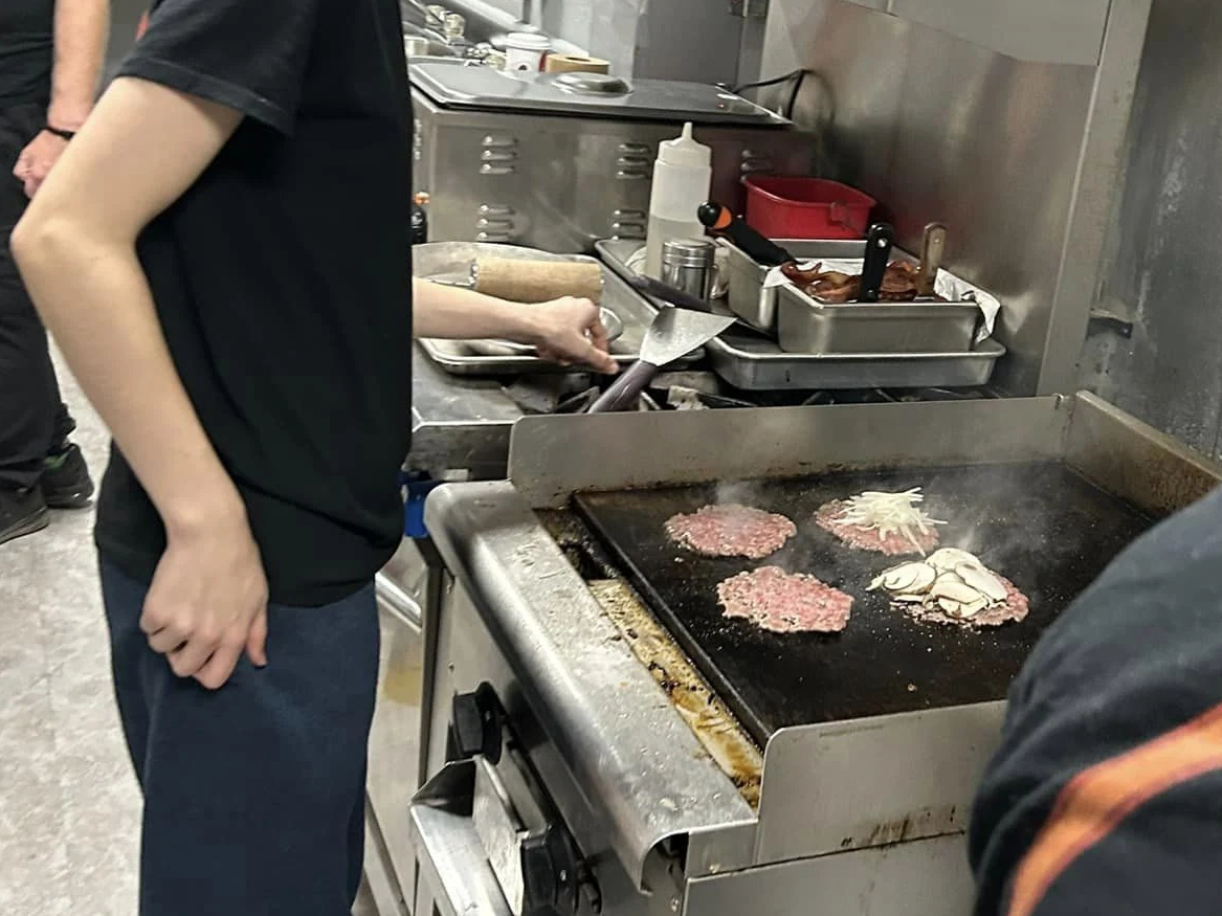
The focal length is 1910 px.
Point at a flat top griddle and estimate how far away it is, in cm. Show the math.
Position in the image: (880, 631)
Endpoints: (648, 606), (1136, 537)
Size in pixels = √((1136 - 648)² + (606 - 537)²) = 493 px
Physical size ≈ 51.0 cm
Depth = focal length · physical size / size in pixels = 1910 · 51.0 / 493 = 197.6 cm
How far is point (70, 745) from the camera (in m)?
3.100
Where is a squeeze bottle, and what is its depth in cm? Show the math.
Position in the image: (678, 194)
Endpoints: (657, 277), (690, 124)
Size in pixels = √((690 - 657)² + (277 - 124)²) = 157 px
Physical size ≈ 21.9 cm
Depth = focal length · physical size / size in pixels = 1910 · 21.9 / 157 = 266.4 cm
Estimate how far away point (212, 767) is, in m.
1.812
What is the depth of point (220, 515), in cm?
173.1
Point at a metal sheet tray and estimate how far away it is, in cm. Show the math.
Position in the image: (849, 367)
Endpoints: (710, 363), (995, 372)
Size in pixels = √((995 - 710)² + (372 - 363)²) = 285 px
Physical size ≈ 35.6 cm
Depth = focal length · physical size / size in pixels = 1910 · 35.6 / 285 = 238.6 cm
